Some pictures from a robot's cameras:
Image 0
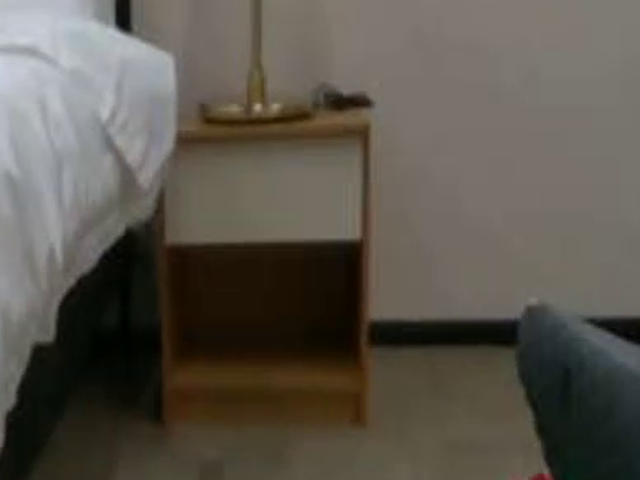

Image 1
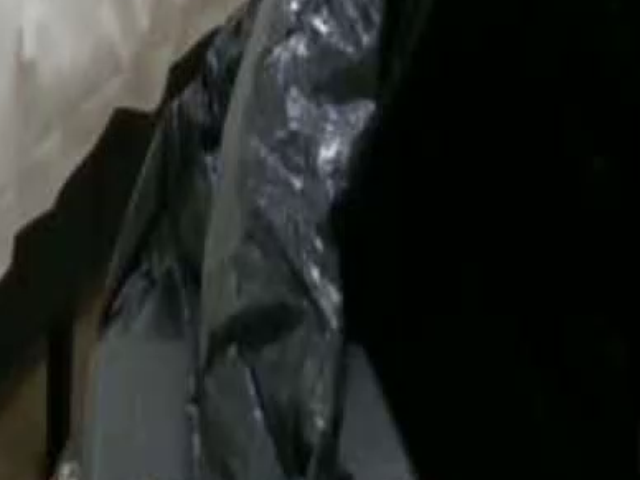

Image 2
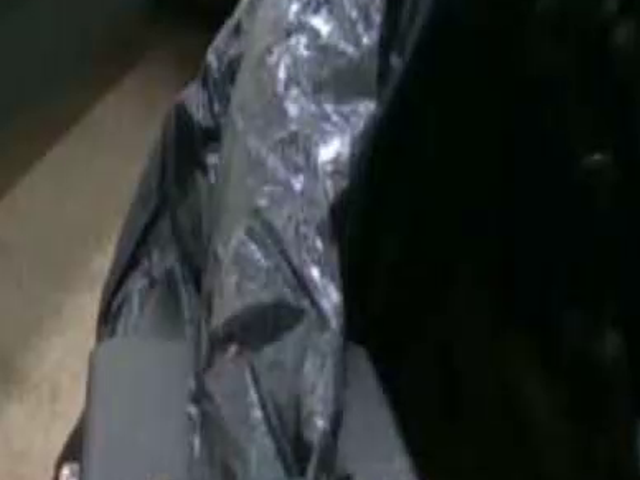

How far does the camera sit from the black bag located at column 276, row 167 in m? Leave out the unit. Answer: 0.11
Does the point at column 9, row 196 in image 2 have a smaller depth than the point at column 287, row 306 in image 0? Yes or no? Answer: yes
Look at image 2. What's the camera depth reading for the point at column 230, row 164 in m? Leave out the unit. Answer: 0.11
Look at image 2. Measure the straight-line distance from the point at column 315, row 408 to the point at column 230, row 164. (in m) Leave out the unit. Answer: 0.03
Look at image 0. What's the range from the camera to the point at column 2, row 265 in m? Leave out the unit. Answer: 0.68
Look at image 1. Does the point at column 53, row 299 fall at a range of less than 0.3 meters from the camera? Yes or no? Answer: no
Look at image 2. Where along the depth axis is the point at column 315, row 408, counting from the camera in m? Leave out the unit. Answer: 0.10
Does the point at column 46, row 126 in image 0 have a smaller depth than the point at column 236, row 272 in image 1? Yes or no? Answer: no
